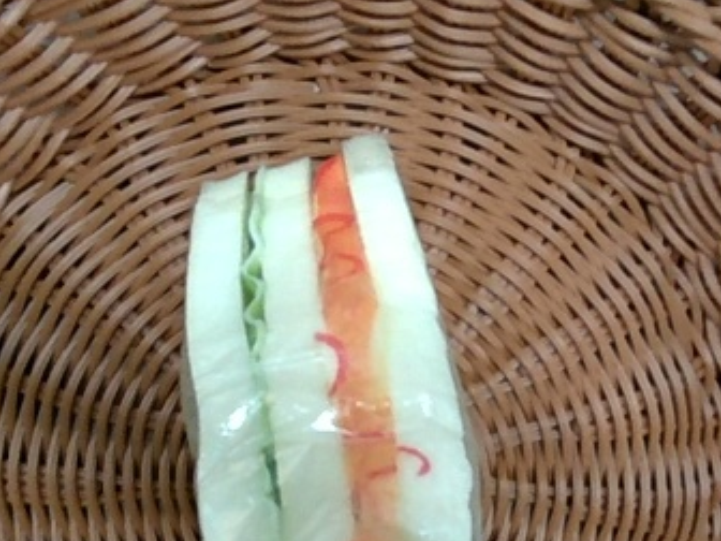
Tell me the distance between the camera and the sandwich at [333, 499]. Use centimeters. About 13.8 centimetres.
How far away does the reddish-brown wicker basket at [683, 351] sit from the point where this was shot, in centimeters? About 22.1 centimetres.
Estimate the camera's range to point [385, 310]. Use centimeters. About 15.4 centimetres.
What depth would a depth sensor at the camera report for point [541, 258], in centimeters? About 22.0 centimetres.
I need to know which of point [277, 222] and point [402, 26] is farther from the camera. Point [402, 26].
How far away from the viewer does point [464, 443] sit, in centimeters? About 14.4 centimetres.
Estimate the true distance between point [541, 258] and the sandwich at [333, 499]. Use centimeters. About 10.6 centimetres.
